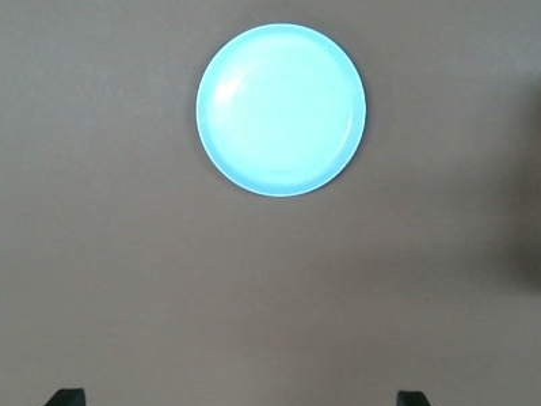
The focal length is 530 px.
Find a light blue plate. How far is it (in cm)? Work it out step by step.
Location: (279, 94)
Edges: (281, 25), (281, 196)
Apparent span = 196 - 25 = 171 px
True span ≈ 18.4 cm
Distance = focal length × true span / apparent span = 530 × 18.4 / 171 = 57.0 cm
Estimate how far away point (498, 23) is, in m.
0.563
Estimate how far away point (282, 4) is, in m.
0.570
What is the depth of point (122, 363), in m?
0.659
